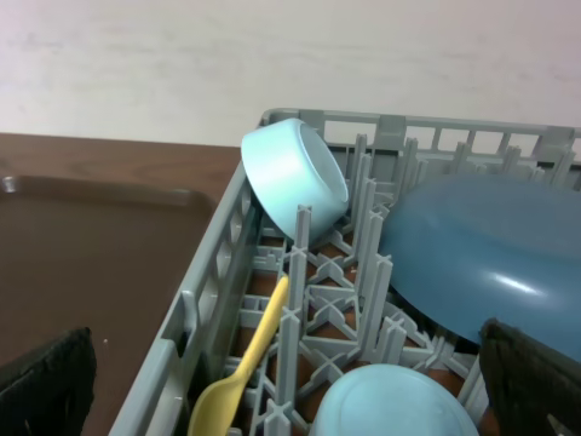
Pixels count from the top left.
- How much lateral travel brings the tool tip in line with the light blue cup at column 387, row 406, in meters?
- Probably 0.039 m to the right.
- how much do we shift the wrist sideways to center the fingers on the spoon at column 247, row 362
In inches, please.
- About 0.8 in to the left, I think.
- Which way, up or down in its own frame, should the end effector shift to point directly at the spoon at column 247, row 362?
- Move the gripper down.
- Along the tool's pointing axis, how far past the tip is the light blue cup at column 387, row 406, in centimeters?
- 2.8 cm in the pointing direction.
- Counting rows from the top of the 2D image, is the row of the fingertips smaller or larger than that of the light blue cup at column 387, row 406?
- The row number is smaller for the fingertips.
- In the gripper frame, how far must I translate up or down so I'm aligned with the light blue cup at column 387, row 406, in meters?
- The gripper should go 0.049 m down.
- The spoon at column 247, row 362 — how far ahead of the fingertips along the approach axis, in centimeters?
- Around 11.3 cm forward.
